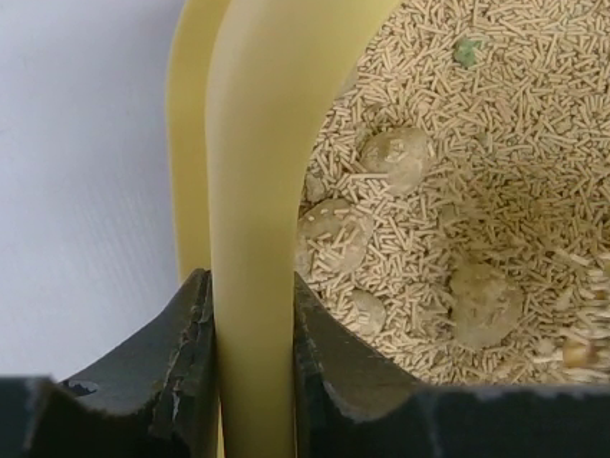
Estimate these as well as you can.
**Question:** What's the z-distance of point (307,346) from the camera?
**Answer:** 9.4 cm.

**Question:** Camera distance of point (406,68)?
**Answer:** 20.3 cm.

**Question:** whats closer to the camera point (574,318) or point (393,376)
**Answer:** Point (393,376).

